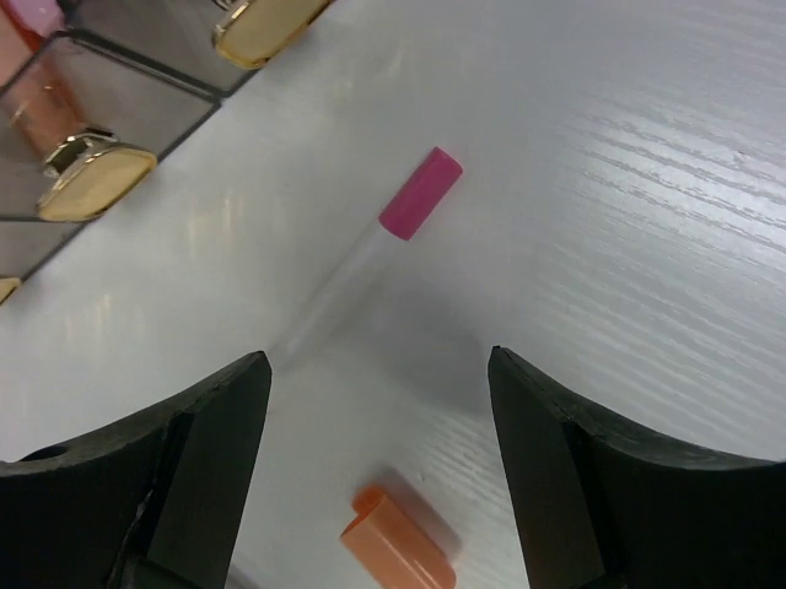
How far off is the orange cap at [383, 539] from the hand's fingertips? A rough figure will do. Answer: 7 centimeters
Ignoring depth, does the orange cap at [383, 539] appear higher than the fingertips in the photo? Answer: no
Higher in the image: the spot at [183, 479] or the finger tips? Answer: the finger tips
